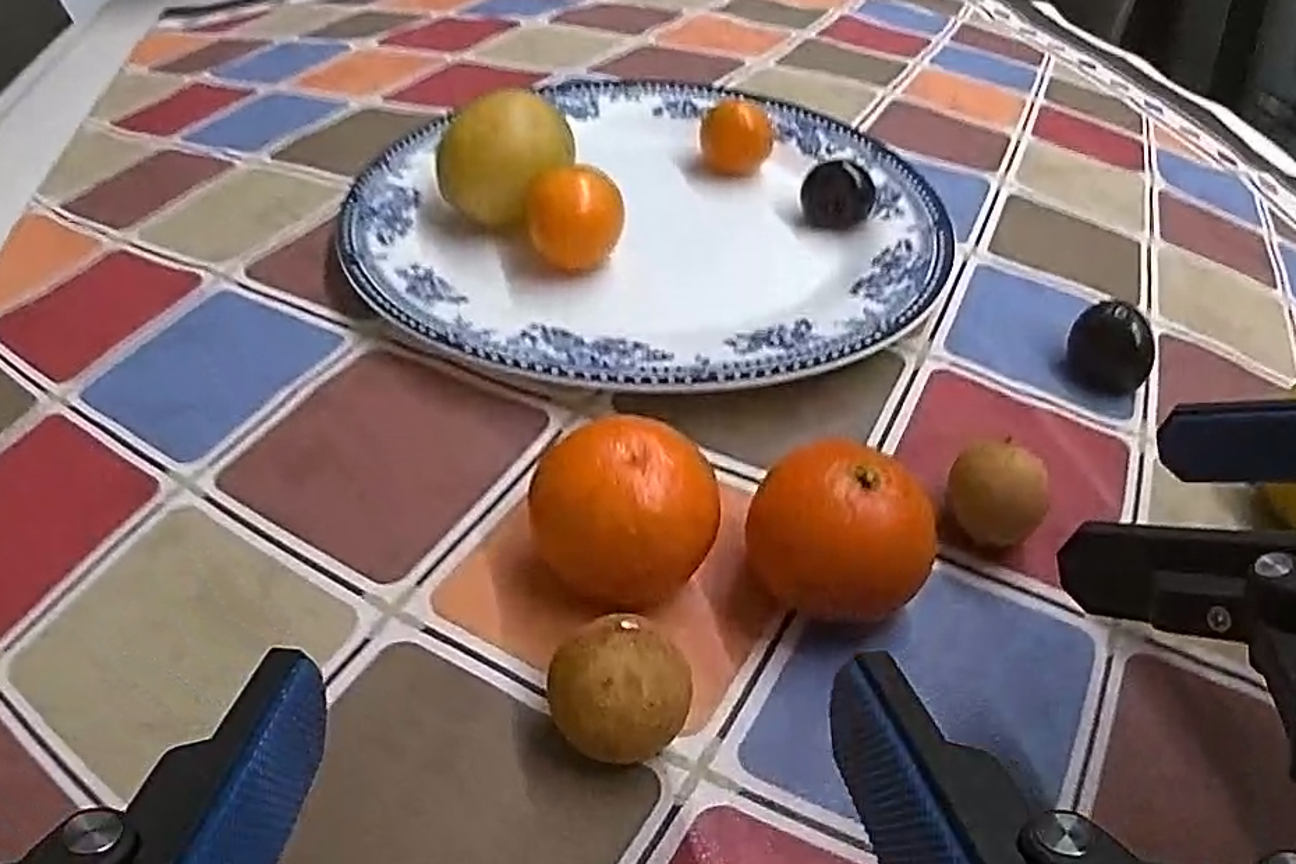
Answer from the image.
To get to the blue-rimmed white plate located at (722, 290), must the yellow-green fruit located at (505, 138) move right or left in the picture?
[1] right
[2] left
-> 1
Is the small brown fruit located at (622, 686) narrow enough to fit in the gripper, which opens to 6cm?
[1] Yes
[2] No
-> 1
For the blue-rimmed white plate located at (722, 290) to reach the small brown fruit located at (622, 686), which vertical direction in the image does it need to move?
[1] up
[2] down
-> 2
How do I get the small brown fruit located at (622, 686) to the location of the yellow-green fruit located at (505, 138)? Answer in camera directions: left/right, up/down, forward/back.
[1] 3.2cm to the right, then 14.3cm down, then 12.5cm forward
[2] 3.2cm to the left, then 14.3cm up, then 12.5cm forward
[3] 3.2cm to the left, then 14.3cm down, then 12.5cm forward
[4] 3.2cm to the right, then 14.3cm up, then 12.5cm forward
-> 2
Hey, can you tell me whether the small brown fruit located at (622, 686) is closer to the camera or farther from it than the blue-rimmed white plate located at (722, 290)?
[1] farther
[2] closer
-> 2
